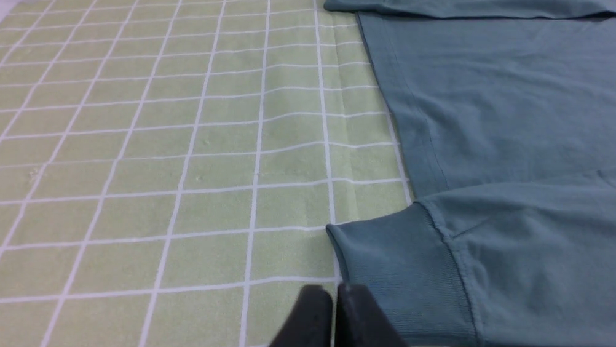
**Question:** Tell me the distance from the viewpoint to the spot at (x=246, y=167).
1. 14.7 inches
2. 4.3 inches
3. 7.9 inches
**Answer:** 1

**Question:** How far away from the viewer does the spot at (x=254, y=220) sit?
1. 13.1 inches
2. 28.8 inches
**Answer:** 1

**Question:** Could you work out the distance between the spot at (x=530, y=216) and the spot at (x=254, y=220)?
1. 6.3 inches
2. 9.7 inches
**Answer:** 1

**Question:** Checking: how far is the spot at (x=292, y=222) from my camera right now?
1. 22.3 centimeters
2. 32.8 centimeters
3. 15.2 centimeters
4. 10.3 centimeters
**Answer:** 2

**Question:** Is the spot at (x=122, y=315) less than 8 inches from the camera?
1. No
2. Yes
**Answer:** 1

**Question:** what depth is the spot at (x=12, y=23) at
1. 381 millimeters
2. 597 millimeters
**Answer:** 2

